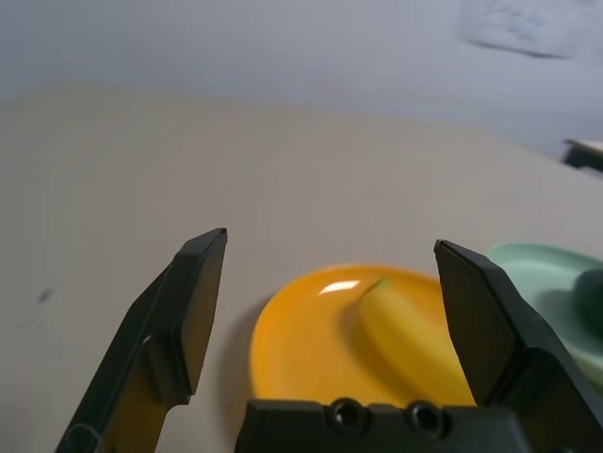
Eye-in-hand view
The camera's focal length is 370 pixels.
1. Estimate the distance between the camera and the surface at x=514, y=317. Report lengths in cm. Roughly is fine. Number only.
8
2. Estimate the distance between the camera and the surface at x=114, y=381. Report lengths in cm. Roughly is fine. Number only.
7
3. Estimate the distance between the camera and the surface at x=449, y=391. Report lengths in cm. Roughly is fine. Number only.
19
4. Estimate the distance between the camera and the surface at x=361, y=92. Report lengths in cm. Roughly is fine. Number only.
82
